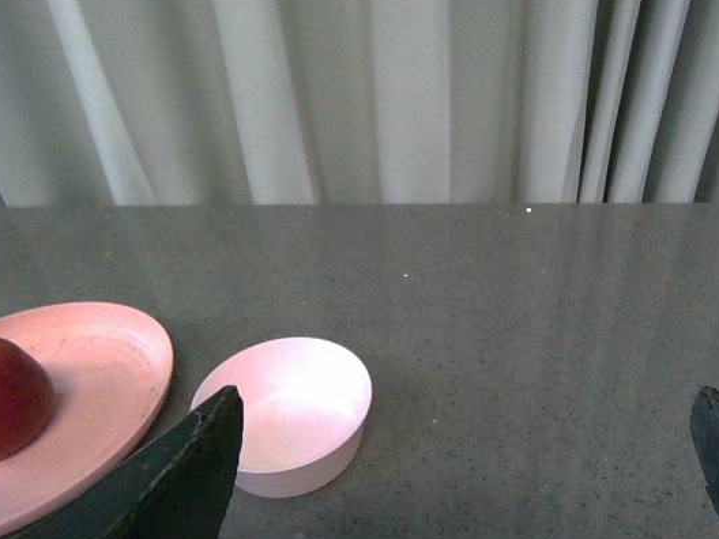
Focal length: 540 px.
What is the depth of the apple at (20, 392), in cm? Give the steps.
Actual size ≈ 7.1 cm
Endpoints: (20, 347), (20, 449)
Size in pixels = 449 - 347 = 102 px
Distance = focal length × actual size / size in pixels = 540 × 7.1 / 102 = 37.6 cm
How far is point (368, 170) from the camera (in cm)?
71.8
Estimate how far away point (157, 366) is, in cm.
44.0
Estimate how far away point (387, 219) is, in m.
0.69
